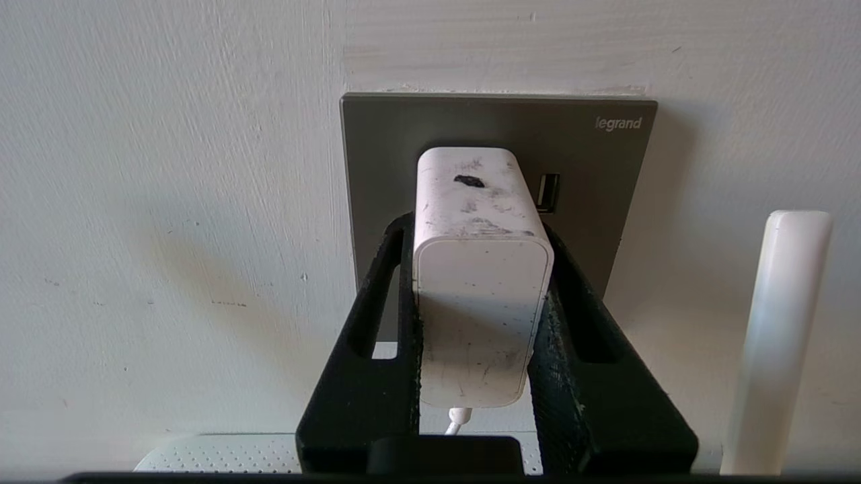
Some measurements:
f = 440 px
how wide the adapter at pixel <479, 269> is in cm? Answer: roughly 3.0 centimetres
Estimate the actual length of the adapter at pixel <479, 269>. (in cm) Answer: roughly 7.1 centimetres
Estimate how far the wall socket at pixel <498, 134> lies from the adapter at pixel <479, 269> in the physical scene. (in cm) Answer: roughly 4.9 centimetres
